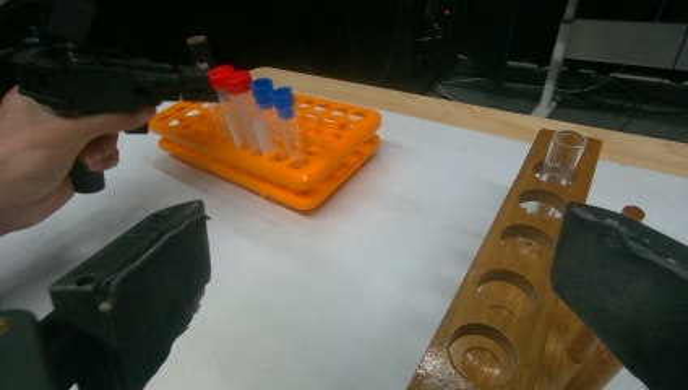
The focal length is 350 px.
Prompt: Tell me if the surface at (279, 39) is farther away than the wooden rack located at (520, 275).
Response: yes

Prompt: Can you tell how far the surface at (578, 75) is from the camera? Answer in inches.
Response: around 68.7 inches

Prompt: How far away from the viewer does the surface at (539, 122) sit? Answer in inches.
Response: around 16.7 inches

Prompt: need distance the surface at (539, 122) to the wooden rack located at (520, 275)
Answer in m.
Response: around 0.348 metres

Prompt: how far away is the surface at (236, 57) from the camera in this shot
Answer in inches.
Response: around 57.6 inches

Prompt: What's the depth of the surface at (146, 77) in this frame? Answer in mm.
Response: around 253 millimetres

